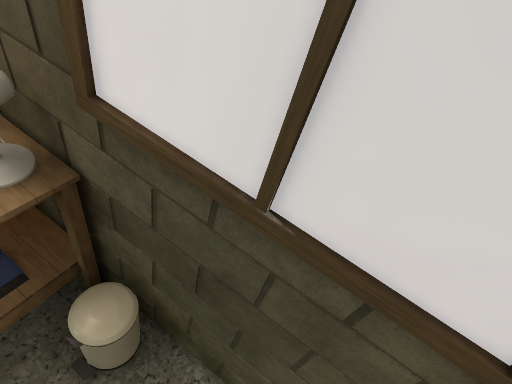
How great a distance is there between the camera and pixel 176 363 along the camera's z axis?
145.2cm

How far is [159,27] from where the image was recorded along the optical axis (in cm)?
53.5

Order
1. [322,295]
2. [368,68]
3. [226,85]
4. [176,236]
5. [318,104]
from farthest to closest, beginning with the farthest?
1. [176,236]
2. [322,295]
3. [226,85]
4. [318,104]
5. [368,68]

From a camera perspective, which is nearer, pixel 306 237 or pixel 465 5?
pixel 465 5

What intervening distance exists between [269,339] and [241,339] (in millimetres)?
164

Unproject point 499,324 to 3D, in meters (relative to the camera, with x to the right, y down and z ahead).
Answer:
(0.383, 0.208, 0.481)

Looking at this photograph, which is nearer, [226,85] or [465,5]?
[465,5]

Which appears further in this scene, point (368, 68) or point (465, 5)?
point (368, 68)

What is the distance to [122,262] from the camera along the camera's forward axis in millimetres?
1325

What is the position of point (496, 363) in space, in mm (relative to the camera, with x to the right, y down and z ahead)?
(400, 285, 508)

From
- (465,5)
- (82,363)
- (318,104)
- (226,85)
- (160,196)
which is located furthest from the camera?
(82,363)

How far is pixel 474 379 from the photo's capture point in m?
0.579

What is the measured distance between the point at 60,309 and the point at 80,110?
3.716ft

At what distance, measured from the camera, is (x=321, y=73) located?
40.6 cm

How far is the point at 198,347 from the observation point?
137.2cm

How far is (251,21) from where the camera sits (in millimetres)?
440

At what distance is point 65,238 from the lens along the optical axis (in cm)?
148.1

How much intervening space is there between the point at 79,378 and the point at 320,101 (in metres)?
1.551

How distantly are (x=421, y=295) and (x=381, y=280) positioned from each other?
0.067m

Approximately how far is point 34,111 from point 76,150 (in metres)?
0.197

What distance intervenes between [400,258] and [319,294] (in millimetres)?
240

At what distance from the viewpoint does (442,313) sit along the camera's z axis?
529 millimetres

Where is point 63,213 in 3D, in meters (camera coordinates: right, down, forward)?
(-0.724, 0.081, 1.148)
